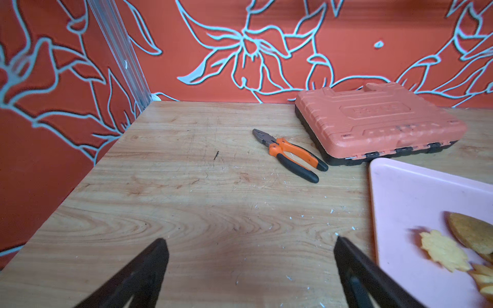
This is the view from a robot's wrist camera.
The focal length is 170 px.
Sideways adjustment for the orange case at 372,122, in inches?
8.9 in to the right.

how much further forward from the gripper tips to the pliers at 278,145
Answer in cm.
Roughly 24.1 cm ahead of the tips.

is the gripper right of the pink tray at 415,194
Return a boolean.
false

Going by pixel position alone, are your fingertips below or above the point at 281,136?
In the 2D image, the fingertips are below the point at 281,136.

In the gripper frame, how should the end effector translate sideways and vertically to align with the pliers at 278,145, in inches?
The alignment correction needed for the pliers at 278,145 in the gripper's own frame is 2.2 in to the right and 2.3 in down.

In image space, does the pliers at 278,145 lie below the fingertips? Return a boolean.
False.

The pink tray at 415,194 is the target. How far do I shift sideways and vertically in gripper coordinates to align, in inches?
You'd move 10.4 in to the right and 3.8 in down.

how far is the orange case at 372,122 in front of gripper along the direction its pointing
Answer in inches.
9.5 in from the fingertips.

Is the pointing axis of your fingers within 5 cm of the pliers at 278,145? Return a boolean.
false

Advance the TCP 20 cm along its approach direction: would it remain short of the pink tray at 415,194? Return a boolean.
false

